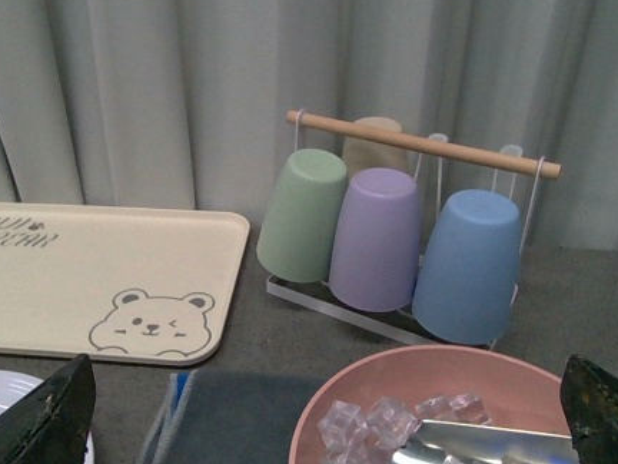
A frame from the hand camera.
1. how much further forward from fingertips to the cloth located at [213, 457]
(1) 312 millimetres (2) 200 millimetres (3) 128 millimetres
(2)
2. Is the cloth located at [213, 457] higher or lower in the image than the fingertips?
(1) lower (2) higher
(1)
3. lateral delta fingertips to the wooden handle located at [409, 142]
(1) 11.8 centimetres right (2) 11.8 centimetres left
(1)
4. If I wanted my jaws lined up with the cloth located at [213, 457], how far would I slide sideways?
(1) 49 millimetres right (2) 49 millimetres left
(2)
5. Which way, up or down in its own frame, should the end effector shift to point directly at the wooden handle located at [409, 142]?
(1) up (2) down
(2)
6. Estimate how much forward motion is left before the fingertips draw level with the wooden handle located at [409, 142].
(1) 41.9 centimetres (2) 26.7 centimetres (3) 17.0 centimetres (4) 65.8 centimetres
(1)
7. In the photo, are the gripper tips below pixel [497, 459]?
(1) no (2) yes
(1)
